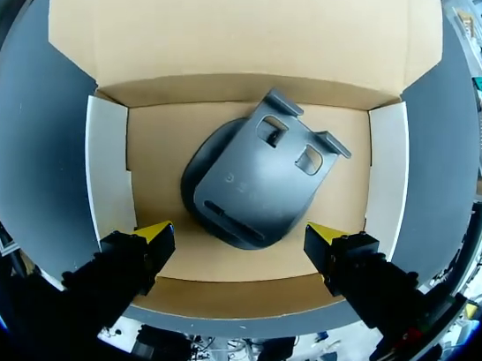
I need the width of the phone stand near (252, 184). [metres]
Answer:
around 0.071 m
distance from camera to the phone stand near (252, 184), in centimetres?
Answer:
around 9.7 cm
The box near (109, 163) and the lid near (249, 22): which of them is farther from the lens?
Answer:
the box
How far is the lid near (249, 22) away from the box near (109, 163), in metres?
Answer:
around 0.113 m
